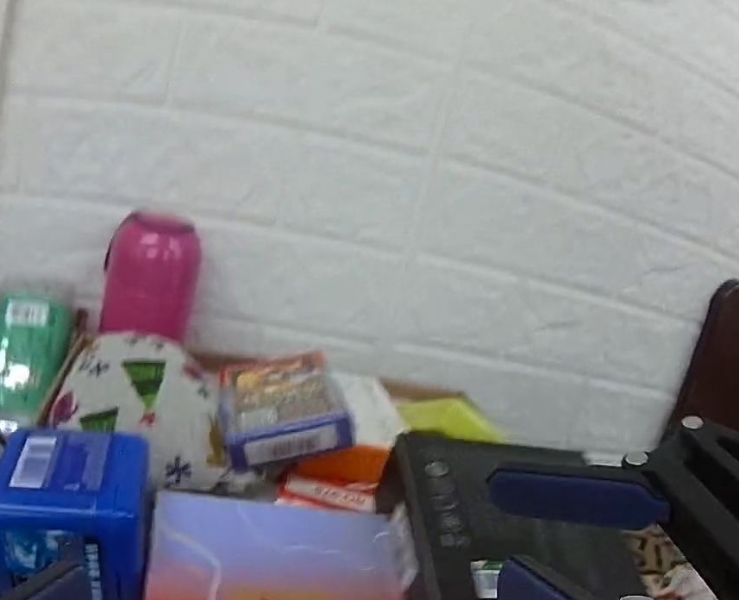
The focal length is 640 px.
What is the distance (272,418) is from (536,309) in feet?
1.06

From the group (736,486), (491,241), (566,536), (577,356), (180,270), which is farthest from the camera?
(577,356)

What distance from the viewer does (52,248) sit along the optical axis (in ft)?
1.46

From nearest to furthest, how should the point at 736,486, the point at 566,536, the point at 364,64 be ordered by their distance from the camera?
the point at 736,486 < the point at 566,536 < the point at 364,64

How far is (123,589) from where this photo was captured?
0.20m

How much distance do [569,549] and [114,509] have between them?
7.00 inches

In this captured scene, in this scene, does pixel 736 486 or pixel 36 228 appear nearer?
pixel 736 486

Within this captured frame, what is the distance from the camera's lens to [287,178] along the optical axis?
0.47 m

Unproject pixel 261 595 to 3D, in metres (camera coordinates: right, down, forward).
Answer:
(-0.038, 0.107, 0.215)

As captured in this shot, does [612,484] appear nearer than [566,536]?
Yes

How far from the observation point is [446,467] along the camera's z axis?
0.27 meters

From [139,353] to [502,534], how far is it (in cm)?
20.6

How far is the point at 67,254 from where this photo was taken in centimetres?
44.8

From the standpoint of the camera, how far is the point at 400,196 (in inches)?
19.47

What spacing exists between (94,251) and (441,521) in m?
0.34

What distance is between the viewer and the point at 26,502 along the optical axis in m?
0.19

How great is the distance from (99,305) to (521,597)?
42.4cm

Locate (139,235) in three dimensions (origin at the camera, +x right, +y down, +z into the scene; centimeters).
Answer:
(-14.9, -4.5, 40.3)

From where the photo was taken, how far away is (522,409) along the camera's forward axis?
576mm

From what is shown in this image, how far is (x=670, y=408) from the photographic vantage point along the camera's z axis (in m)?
0.62

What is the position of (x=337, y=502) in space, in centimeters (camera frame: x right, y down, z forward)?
(-1.4, 9.5, 29.3)

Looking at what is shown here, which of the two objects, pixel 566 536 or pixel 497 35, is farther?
pixel 497 35

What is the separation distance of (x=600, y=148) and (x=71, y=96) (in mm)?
420
